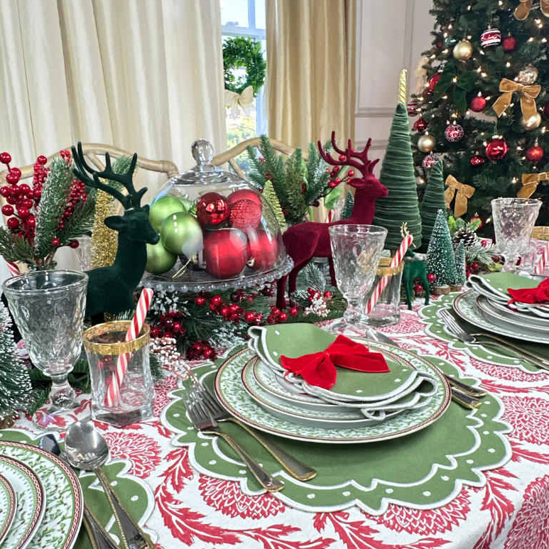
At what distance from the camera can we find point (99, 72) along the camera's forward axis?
2540 mm

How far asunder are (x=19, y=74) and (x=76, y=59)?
0.28m

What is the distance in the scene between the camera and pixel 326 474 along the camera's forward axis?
0.53 m

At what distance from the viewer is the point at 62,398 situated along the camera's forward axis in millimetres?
660

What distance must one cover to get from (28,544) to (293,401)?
0.32 m

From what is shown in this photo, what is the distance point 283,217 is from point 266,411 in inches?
25.0

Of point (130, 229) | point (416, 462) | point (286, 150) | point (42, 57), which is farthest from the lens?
point (42, 57)

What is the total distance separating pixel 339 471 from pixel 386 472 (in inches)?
1.9

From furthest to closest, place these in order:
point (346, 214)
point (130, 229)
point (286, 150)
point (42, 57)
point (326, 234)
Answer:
point (42, 57) → point (286, 150) → point (346, 214) → point (326, 234) → point (130, 229)

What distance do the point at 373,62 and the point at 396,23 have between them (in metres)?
0.35

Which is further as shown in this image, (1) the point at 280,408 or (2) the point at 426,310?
(2) the point at 426,310

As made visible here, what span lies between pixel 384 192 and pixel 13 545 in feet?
2.92

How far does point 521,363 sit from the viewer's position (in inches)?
31.5

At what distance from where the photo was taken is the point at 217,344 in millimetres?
865

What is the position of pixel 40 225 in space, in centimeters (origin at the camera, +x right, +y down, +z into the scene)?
(-35, -7, 76)

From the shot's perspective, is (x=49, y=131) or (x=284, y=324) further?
(x=49, y=131)

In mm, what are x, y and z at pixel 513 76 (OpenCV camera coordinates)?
(1183, -978, 2611)

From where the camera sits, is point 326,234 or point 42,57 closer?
point 326,234

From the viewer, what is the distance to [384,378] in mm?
629

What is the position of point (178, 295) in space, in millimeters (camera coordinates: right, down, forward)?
(-168, 37, 879)

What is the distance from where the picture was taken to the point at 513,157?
2670mm

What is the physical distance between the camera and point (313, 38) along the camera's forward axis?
3371 millimetres

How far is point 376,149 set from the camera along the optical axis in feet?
13.5
